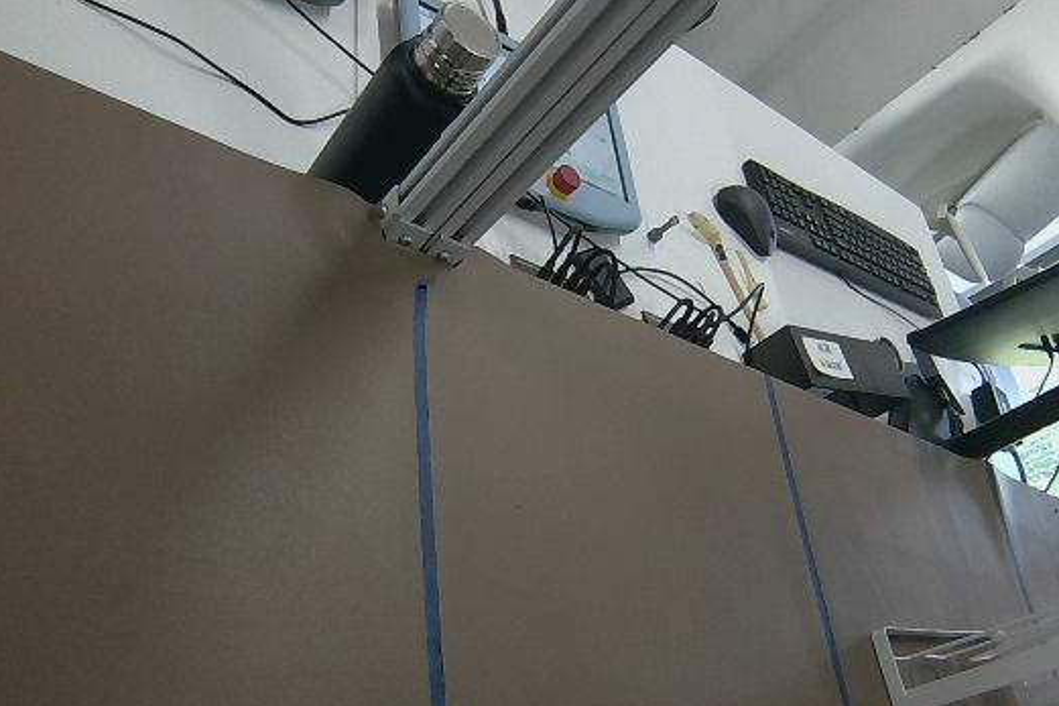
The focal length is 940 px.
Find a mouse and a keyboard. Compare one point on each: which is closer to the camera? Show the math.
Mouse: pixel (738, 204), depth ≈ 123.2 cm
Keyboard: pixel (820, 232), depth ≈ 136.8 cm
Comparison: 123.2 < 136.8
Closer: mouse
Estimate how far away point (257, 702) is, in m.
0.466
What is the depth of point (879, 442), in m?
0.999
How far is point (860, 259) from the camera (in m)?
1.416
